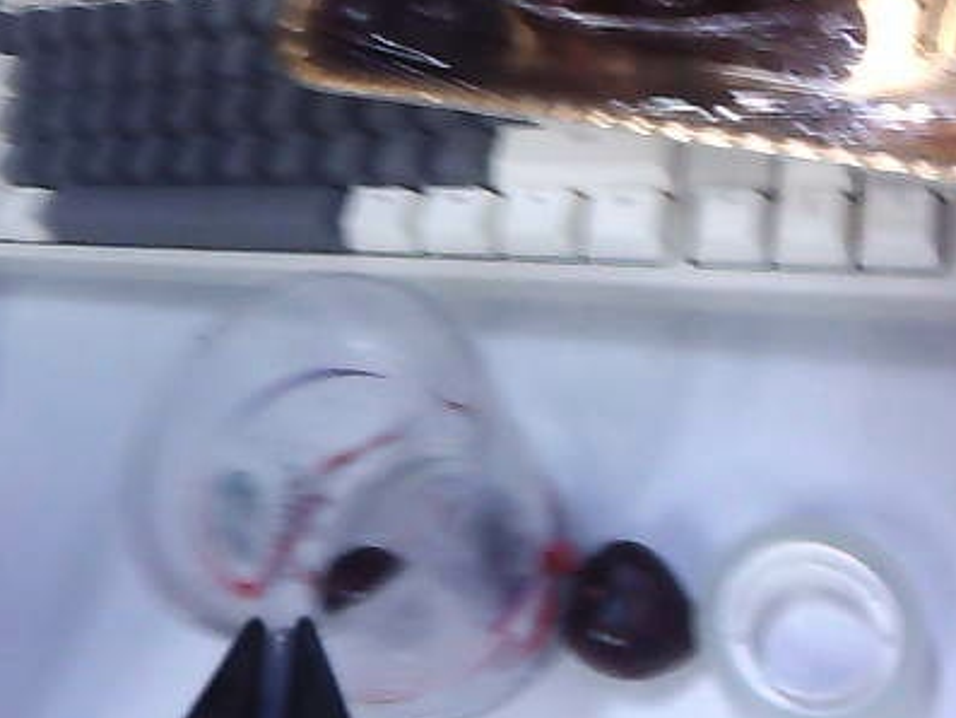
Judging by the image, how wide do you think the cherry at pixel [629, 605] is in cm?
-> 2.8 centimeters.
What distance is the cherry at pixel [629, 605] from the camera at?
(1) 36.7 centimeters
(2) 24.8 centimeters
(3) 54.3 centimeters
-> 2
